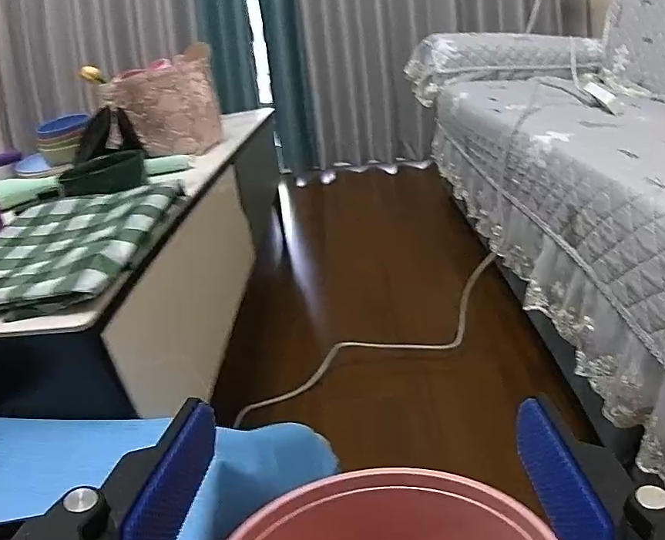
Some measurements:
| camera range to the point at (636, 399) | 17.2 in |
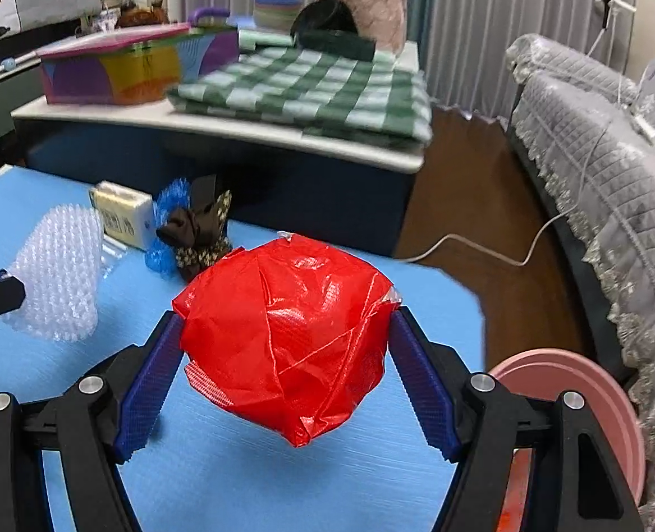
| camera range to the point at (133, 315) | 9.6 in |
